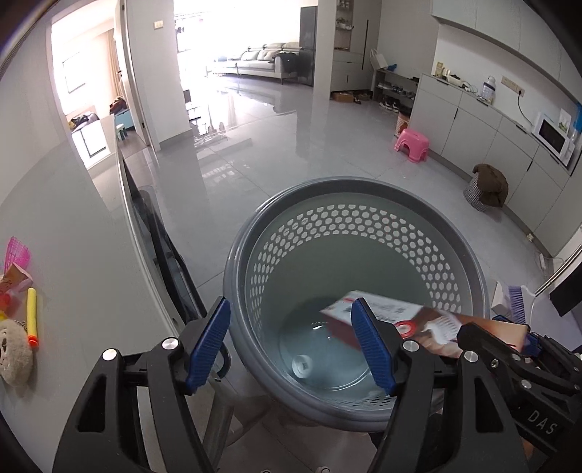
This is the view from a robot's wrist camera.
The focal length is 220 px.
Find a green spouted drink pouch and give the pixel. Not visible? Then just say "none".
none
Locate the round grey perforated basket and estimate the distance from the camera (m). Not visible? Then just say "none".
364,184, 0.26 m
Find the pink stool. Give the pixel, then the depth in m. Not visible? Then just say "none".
413,144, 1.66 m
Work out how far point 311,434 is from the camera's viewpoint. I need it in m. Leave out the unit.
0.58
